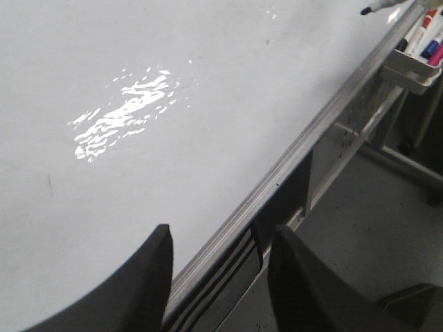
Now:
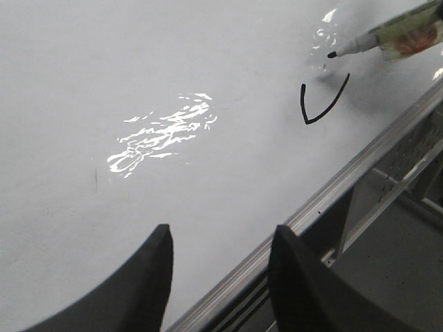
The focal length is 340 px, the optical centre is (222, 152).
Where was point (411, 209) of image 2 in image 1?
[373, 158]
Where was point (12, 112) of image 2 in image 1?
out of view
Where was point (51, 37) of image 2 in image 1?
out of view
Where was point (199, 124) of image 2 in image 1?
[149, 116]
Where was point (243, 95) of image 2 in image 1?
[190, 81]
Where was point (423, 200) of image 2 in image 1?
[382, 148]
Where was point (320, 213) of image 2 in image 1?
[278, 185]
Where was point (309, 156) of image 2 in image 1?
[261, 132]
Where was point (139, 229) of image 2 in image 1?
[102, 227]
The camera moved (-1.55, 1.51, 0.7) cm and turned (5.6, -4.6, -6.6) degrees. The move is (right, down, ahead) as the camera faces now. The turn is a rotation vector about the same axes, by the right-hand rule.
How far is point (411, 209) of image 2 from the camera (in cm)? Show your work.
Same point in image 1: (373, 158)
Lens distortion: small
Corrected for the turn = (373, 158) rotated by (-5.6, 4.6, 6.6) degrees = (405, 212)
Parallax in x = 405 - 411 = -6 px, too small to triangulate
Depth: about 118.5 cm
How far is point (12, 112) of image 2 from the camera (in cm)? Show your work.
Same point in image 1: out of view, so can't triangulate
Depth: about 21.8 cm
